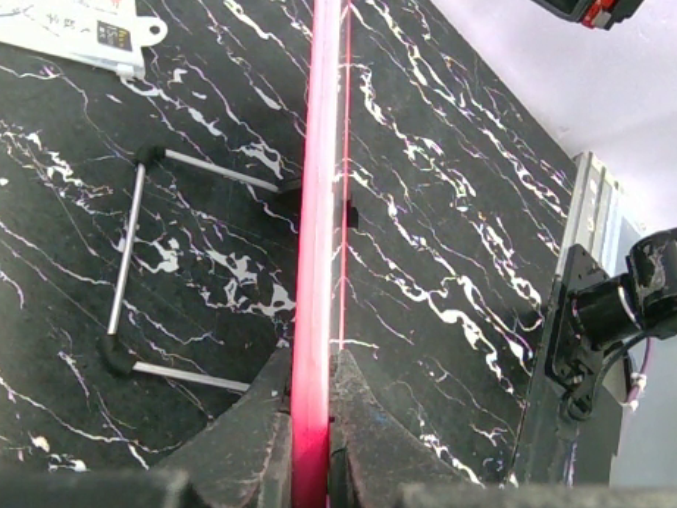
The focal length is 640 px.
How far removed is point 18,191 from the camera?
1.159 feet

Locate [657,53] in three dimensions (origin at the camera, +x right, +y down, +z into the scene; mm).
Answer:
(368, -231, 750)

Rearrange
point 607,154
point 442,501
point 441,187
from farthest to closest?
point 607,154 > point 441,187 > point 442,501

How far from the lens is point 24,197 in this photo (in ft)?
1.161

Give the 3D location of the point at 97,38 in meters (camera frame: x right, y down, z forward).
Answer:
(-0.164, -0.146, 0.431)

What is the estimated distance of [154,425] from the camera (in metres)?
0.346

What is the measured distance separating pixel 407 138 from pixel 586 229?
11.31 inches

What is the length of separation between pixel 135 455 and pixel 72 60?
0.839 ft

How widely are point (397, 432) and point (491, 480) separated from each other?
44.2cm

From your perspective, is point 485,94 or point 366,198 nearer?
point 366,198

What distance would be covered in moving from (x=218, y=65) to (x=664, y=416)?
23.70 inches

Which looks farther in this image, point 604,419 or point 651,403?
point 651,403

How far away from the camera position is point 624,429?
2.108 feet

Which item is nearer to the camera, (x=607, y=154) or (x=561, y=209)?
(x=561, y=209)

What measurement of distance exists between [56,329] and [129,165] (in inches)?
4.84

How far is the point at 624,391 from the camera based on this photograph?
673 mm

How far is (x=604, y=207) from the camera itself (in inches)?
32.40

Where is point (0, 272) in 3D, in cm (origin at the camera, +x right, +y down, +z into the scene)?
(-17.9, 1.0, 32.9)

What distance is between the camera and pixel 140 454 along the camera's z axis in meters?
0.334

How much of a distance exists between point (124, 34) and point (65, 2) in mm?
42

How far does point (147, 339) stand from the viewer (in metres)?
0.366

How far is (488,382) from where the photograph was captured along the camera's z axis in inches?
21.15

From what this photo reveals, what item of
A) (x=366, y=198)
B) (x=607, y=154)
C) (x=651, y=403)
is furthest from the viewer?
(x=607, y=154)
